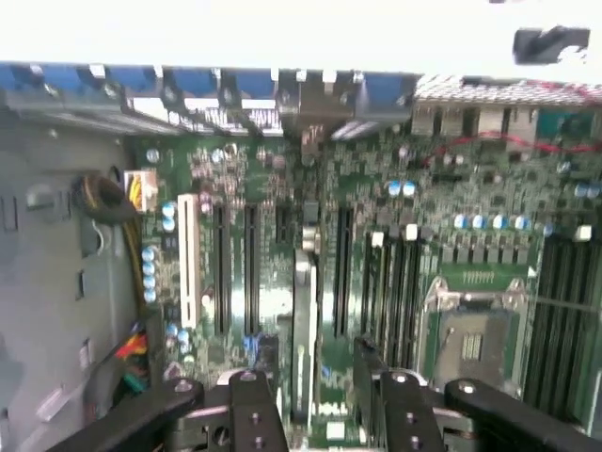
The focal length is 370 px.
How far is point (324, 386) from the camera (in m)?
0.268
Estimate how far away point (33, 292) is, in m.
0.157
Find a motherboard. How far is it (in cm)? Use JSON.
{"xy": [404, 237], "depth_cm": 23.5}
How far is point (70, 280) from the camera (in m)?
0.183
